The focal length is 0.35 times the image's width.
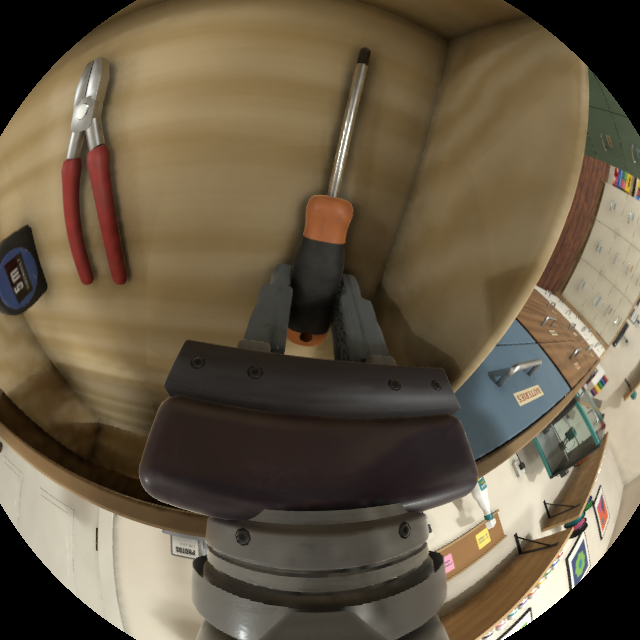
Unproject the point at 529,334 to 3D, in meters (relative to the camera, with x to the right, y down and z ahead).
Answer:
(0.540, 0.037, 0.391)

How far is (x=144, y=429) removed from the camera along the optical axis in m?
0.291

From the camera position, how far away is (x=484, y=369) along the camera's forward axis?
243 mm

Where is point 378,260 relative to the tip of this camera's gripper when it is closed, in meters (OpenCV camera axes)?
(0.047, -0.020, 0.002)

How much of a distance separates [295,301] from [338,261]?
1.41 inches

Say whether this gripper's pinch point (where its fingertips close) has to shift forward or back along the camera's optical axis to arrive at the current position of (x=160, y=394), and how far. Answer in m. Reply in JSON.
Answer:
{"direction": "forward", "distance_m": 0.070}

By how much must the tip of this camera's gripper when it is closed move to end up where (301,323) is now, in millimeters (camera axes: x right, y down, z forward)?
(-7, 25, -9)

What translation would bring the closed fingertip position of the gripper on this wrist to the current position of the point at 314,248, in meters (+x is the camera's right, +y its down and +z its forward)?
(0.002, -0.016, -0.035)

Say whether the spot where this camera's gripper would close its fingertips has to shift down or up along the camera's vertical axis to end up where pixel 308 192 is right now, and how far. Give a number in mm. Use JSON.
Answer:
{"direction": "up", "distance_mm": 53}

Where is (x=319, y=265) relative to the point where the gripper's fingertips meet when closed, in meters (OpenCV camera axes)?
(0.004, -0.007, -0.031)

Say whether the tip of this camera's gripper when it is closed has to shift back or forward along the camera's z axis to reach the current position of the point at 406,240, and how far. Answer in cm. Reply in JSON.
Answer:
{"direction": "back", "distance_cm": 2.0}

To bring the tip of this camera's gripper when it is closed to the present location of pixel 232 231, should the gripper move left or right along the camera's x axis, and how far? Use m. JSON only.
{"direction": "left", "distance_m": 0.050}

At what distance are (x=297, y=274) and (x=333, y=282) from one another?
0.021 meters

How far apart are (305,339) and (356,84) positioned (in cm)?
16.4

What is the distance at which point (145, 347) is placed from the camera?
6.72 inches

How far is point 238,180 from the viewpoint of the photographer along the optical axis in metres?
0.105

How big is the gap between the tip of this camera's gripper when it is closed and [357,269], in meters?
0.035

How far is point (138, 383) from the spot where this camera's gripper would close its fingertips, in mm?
249

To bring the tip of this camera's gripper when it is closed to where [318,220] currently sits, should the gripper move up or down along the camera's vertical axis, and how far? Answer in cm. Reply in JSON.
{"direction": "up", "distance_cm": 2.9}

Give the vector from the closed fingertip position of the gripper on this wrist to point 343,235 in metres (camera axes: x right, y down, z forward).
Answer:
(0.018, -0.023, -0.036)
